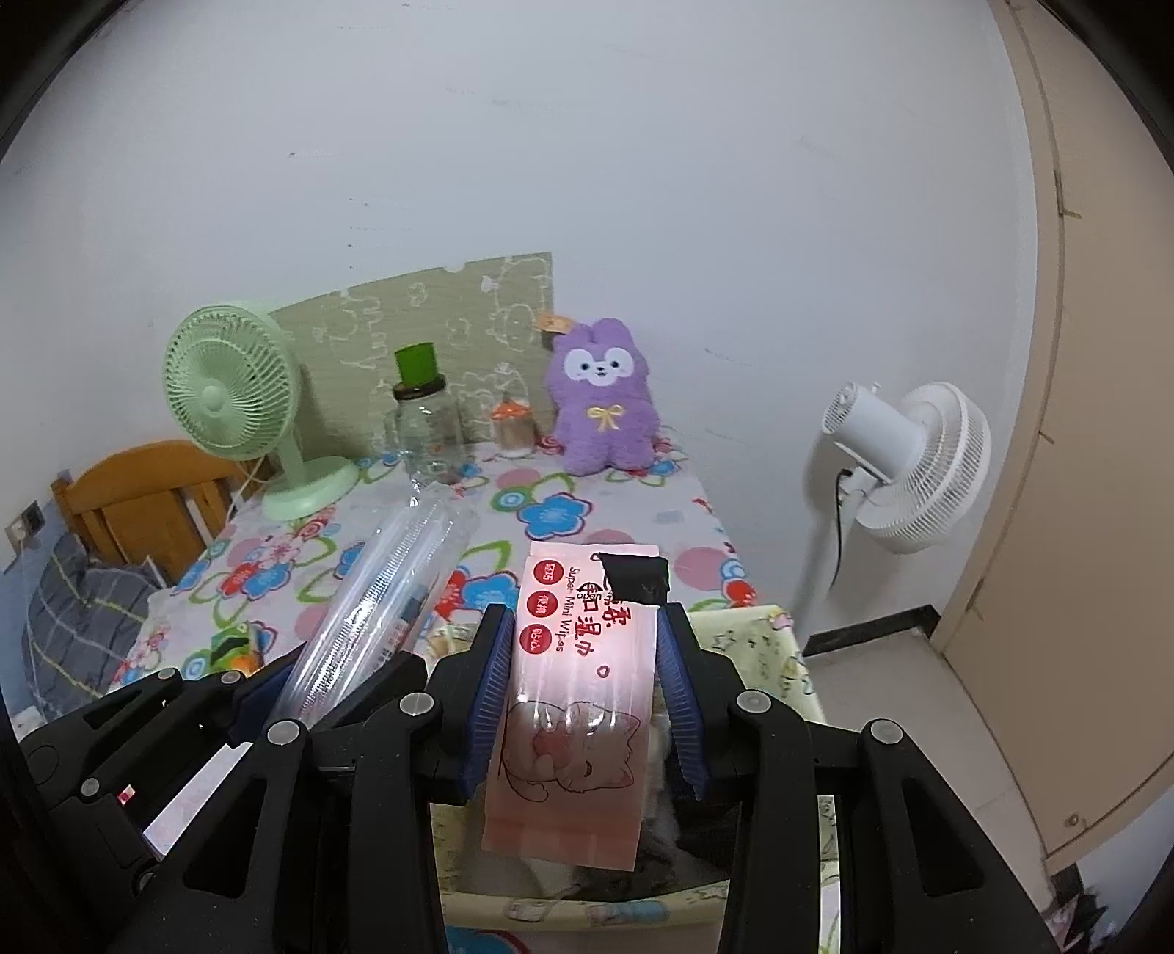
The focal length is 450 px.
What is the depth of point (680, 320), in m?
0.622
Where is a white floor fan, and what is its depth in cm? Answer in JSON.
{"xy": [923, 452], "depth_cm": 52.1}
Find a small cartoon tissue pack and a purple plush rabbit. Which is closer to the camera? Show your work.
Small cartoon tissue pack: at (564, 789), depth ≈ 9.4 cm
Purple plush rabbit: at (596, 379), depth ≈ 55.7 cm
Compare the depths: 9.4 < 55.7
Answer: small cartoon tissue pack
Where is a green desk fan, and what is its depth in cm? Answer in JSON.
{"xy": [230, 369], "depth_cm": 38.8}
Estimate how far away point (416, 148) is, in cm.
45.9
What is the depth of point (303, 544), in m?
0.489
